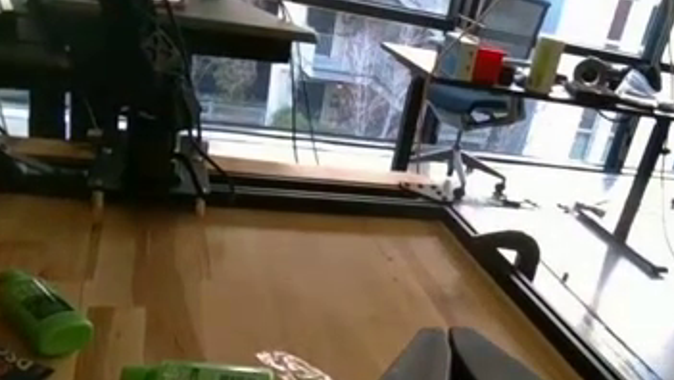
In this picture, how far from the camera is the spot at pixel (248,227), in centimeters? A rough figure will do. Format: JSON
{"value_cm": 70}
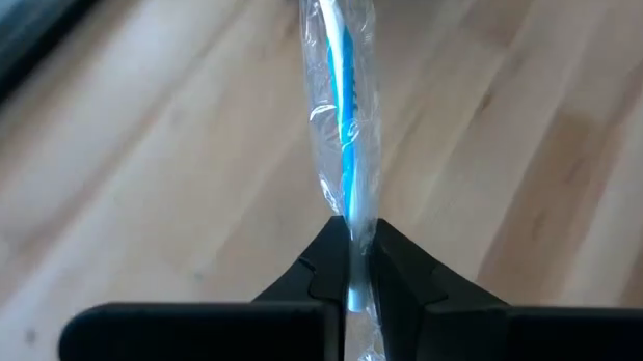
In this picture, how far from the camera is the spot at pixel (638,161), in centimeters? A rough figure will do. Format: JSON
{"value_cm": 20}
